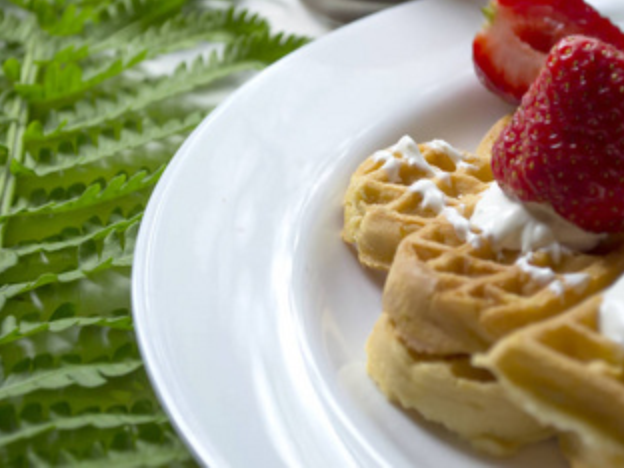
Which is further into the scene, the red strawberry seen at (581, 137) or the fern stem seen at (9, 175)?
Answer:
the fern stem
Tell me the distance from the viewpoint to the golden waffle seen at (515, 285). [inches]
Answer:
15.4 in
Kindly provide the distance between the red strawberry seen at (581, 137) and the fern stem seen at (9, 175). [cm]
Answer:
16.9 cm
